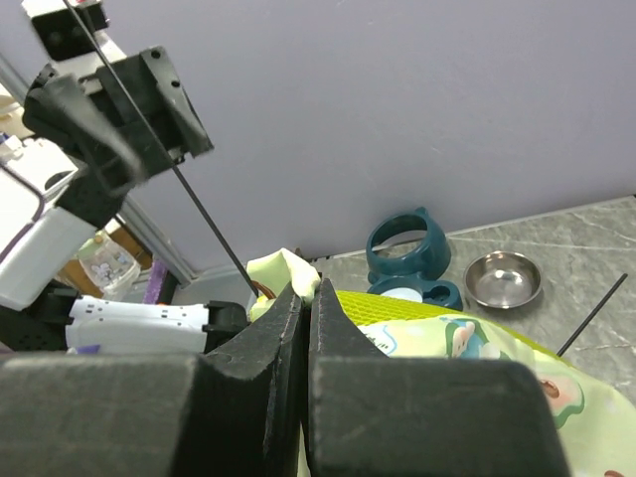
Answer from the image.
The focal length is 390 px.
Check if point x=200, y=26 is closer to camera than point x=134, y=257.
Answer:
yes
How far from the camera would you say point x=547, y=275 is? (Unit: inches) No need to be exact. Answer in a sentence.
Answer:
The camera sees point x=547, y=275 at a depth of 25 inches.
Can you see whether point x=216, y=207 or point x=357, y=42 is farther from the camera? Answer in a sentence.
Answer:
As for point x=216, y=207 and point x=357, y=42, the farther away is point x=216, y=207.
Compute the depth of point x=508, y=100 in camera coordinates. (Unit: inches) No need to be exact. Answer in a sentence.
Answer:
Looking through the camera, point x=508, y=100 is about 25 inches away.
